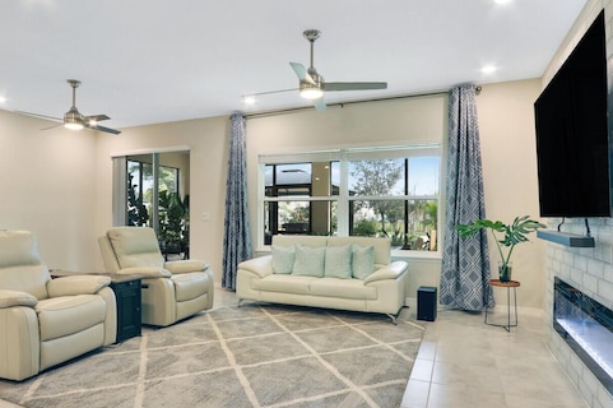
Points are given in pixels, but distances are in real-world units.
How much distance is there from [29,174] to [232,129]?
313 centimetres

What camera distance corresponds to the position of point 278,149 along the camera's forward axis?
649 cm

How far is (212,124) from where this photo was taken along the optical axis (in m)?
6.86

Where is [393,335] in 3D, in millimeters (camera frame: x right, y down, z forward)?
(843, 1298, 4326)

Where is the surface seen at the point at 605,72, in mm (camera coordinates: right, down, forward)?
(1528, -679, 2306)

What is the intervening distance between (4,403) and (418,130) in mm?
5138

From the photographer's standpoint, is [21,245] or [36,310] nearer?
[36,310]

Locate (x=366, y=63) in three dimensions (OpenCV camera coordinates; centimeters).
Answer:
(61, -147, 450)

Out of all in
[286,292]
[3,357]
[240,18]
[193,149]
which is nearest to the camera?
[3,357]

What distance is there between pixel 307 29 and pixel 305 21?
16 centimetres

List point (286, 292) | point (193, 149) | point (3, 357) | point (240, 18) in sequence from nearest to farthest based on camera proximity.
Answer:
point (3, 357)
point (240, 18)
point (286, 292)
point (193, 149)

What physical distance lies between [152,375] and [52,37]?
3034mm

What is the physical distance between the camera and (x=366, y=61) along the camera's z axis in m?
4.46

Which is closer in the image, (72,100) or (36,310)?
(36,310)

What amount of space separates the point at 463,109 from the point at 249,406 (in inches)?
168

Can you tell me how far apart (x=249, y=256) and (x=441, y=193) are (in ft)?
9.45

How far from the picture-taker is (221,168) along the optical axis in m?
6.80

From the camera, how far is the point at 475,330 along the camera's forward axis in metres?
4.59

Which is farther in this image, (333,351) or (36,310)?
(333,351)

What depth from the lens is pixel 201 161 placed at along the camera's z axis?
6.91 meters

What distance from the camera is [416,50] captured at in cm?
421

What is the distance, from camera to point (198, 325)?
4.57 metres

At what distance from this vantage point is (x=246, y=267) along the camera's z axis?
548 cm
